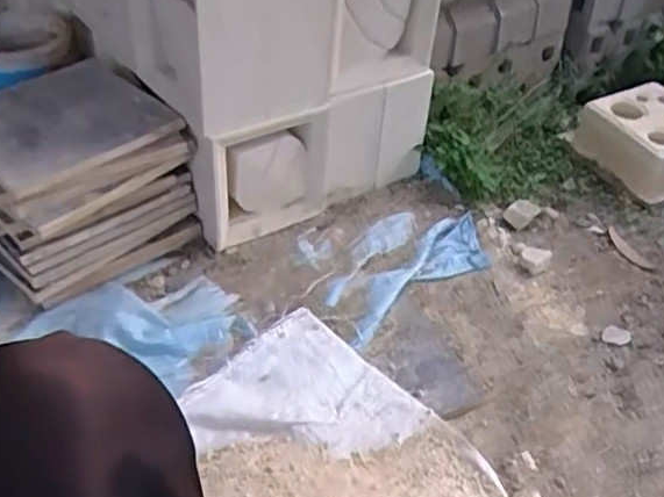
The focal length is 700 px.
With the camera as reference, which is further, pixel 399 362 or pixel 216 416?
pixel 399 362

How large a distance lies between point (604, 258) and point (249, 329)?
0.626 metres

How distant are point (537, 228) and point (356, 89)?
0.410m

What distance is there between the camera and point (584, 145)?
1454mm

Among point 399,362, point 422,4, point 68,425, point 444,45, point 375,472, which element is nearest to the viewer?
point 68,425

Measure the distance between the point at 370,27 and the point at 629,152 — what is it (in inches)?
23.26

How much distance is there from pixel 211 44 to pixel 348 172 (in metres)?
0.349

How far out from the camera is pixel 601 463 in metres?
0.851

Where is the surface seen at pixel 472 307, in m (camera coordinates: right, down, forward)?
(0.213, 0.089, 1.060)

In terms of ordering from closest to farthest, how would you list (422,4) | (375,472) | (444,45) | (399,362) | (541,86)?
(375,472), (399,362), (422,4), (444,45), (541,86)

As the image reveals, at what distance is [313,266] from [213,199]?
0.601 feet

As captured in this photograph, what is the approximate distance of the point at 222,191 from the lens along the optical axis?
40.49 inches

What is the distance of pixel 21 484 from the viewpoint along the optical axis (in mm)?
262

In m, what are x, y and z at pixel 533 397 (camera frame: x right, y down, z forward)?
(0.267, 0.198, 0.930)

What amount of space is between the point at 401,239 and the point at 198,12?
0.488 metres

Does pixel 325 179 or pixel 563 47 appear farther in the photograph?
pixel 563 47

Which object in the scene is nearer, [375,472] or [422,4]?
[375,472]

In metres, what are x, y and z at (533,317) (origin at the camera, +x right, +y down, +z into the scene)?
(0.304, 0.105, 1.057)

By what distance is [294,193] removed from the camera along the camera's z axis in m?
1.151

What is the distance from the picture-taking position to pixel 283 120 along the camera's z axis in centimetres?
101.5

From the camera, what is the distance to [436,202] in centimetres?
123.7

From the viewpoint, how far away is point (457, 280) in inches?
43.37

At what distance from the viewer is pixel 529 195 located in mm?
1302
